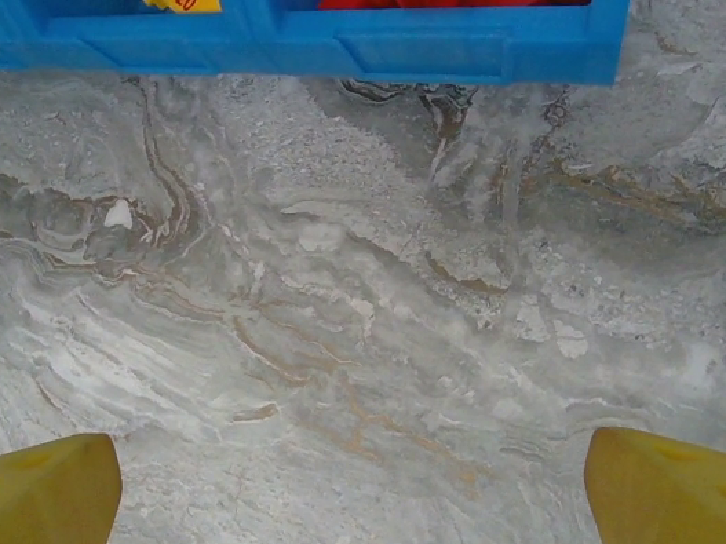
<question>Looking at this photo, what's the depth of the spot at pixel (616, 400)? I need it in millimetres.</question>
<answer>215</answer>
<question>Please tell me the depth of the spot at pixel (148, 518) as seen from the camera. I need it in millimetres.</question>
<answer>270</answer>
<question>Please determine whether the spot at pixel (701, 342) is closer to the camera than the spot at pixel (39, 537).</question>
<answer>no</answer>
